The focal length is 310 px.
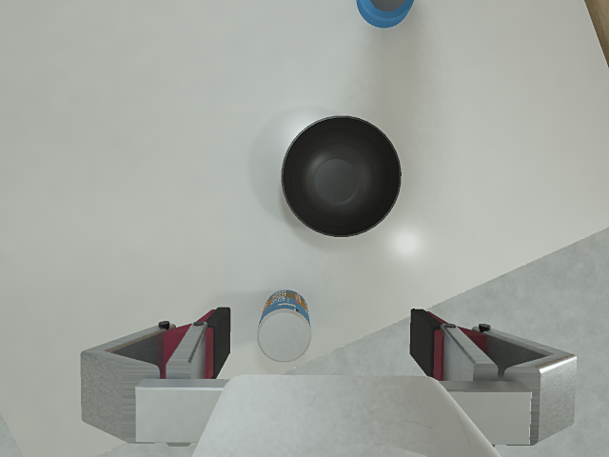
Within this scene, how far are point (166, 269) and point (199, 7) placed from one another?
0.43 meters

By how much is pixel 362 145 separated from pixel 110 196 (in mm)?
414

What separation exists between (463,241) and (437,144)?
17.1cm

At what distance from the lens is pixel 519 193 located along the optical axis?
52.5 cm

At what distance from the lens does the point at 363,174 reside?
507 millimetres

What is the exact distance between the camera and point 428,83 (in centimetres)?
51.0

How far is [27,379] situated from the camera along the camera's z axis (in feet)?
1.68

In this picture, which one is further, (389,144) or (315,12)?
(315,12)

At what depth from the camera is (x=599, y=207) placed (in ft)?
1.74

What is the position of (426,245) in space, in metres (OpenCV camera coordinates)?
(0.208, 0.028, 0.524)

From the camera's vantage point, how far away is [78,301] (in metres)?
0.51

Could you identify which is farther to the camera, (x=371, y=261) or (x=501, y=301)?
(x=501, y=301)

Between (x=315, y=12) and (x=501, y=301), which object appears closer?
(x=315, y=12)

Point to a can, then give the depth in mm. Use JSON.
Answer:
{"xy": [284, 327], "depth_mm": 410}

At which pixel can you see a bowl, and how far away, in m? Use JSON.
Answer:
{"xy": [341, 176], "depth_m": 0.509}

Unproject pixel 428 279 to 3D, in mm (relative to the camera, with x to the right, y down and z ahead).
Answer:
(213, 87, 527)

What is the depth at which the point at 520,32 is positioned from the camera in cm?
51.1

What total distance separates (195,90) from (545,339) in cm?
180.7

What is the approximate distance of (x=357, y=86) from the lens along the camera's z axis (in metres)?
0.51
